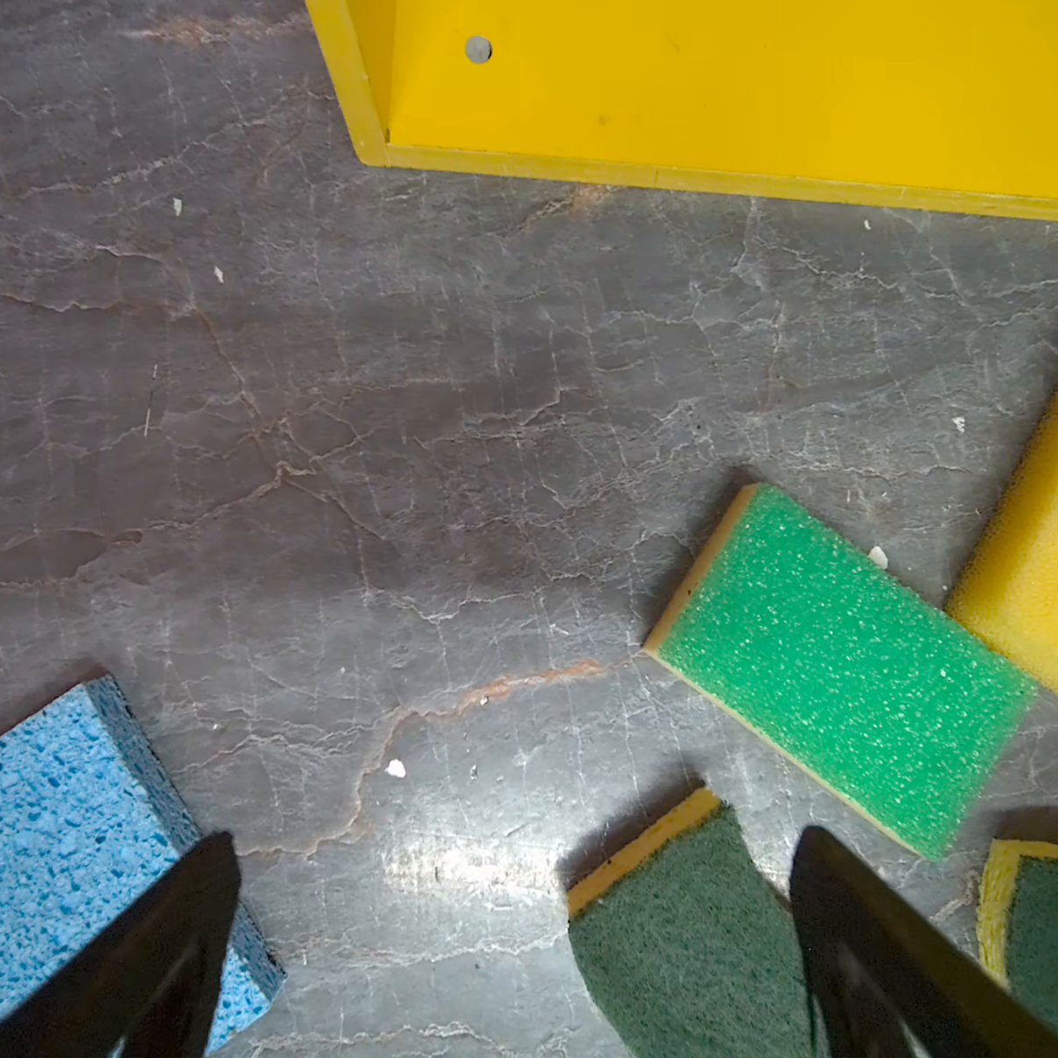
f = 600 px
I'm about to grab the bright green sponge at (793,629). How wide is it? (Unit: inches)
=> 2.6
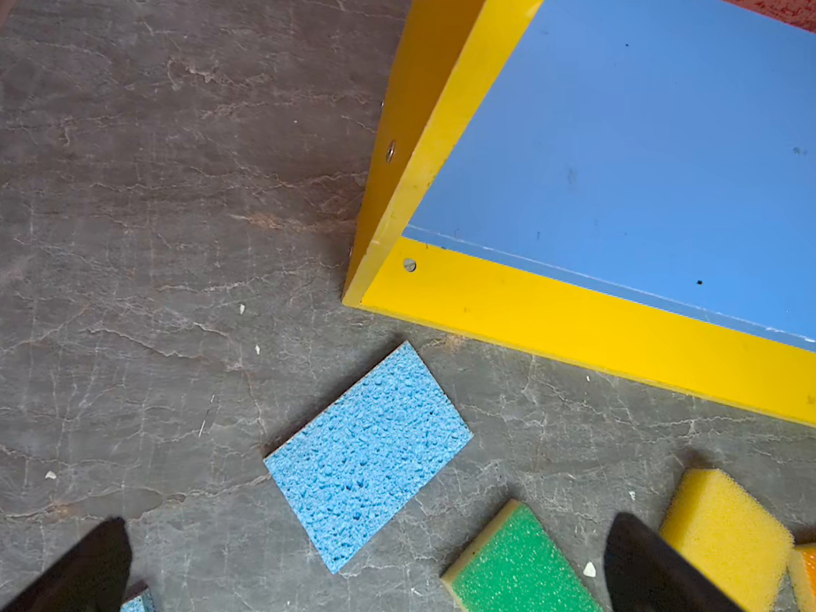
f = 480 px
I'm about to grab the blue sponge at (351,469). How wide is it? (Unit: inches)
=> 3.0
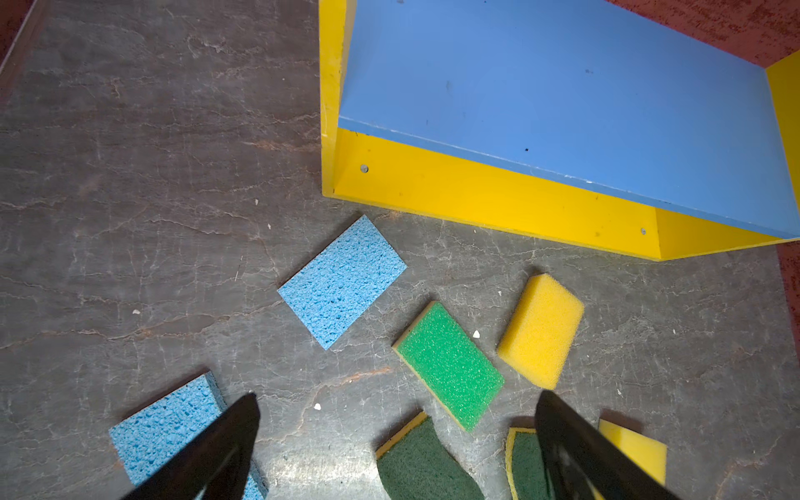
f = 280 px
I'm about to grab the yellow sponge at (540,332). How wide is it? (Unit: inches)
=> 3.0
